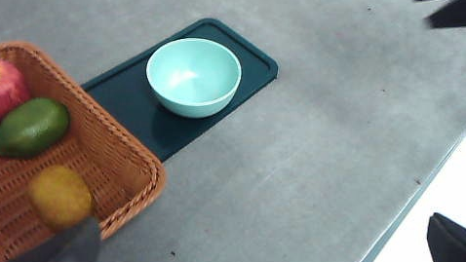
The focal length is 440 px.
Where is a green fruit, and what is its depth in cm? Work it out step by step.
Location: (38, 123)
Endpoints: (18, 107), (43, 150)
Apparent size = √((43 - 18)² + (150 - 107)²) = 50 px
Physical size ≈ 5.4 cm
Distance = focal length × physical size / apparent size = 440 × 5.4 / 50 = 47.5 cm
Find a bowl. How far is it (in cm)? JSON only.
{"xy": [192, 72], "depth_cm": 63.1}
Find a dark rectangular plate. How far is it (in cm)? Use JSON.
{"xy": [123, 91], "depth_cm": 61.1}
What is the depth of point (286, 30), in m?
0.740
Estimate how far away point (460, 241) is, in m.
0.103
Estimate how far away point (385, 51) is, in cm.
73.8
